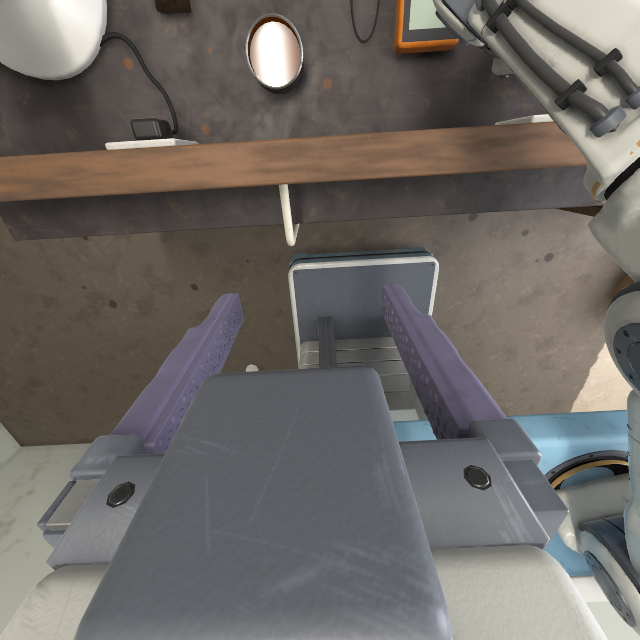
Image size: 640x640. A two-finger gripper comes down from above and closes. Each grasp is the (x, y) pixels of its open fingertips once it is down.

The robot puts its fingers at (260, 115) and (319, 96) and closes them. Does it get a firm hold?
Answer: No

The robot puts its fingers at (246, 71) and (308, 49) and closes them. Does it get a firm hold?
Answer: Yes

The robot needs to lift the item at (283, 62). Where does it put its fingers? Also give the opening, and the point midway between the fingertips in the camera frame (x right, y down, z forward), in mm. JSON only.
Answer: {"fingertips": [[248, 76], [306, 42]], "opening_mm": 90, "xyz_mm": [-59, -357, 398]}

